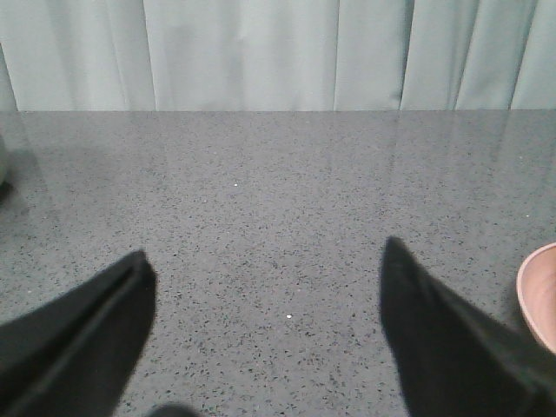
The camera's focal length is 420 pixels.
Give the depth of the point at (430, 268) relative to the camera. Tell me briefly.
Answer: Somewhere near 37.8 cm.
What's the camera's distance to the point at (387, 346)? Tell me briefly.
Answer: Somewhere near 30.5 cm.
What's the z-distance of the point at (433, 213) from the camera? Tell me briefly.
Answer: Roughly 45.8 cm.
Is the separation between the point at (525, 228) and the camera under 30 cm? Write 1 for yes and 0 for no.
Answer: 0
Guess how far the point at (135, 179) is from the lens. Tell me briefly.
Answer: Depth: 54.3 cm.
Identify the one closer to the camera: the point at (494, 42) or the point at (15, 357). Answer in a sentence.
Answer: I'd say the point at (15, 357).
